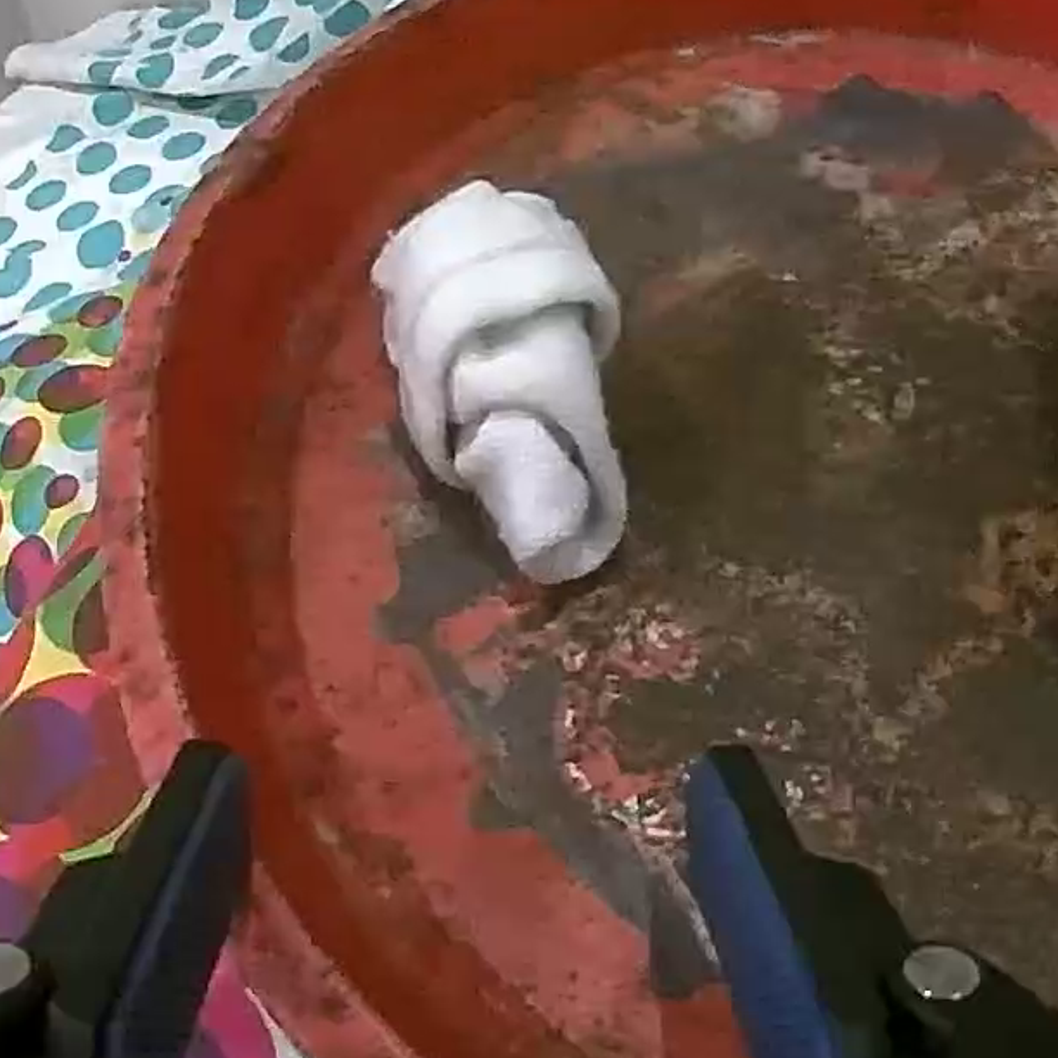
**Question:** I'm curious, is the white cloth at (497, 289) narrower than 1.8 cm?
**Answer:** No.

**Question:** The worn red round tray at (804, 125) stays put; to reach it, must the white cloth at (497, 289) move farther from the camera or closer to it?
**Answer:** Farther.

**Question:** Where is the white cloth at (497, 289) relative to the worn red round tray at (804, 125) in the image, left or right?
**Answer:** Left.

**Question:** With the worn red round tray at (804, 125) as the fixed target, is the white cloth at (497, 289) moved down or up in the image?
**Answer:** Up.

